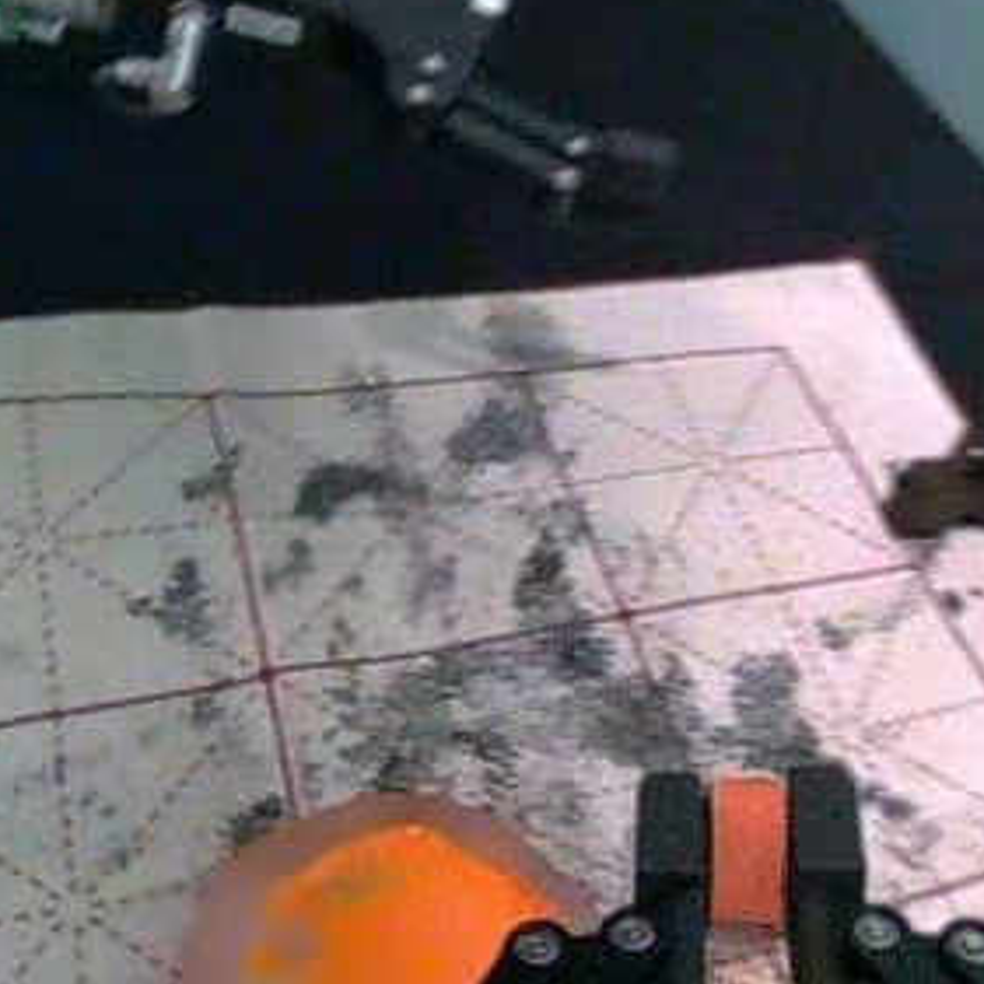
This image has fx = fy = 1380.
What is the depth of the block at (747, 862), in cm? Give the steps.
True span ≈ 1.7 cm
Opposite edges: (747, 772), (747, 929)
Span in the image = 929 - 772 = 157 px
Depth = focal length × true span / span in the image = 1380 × 1.7 / 157 = 14.9 cm
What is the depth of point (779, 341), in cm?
49.0
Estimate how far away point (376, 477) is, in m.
0.403
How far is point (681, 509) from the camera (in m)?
0.421
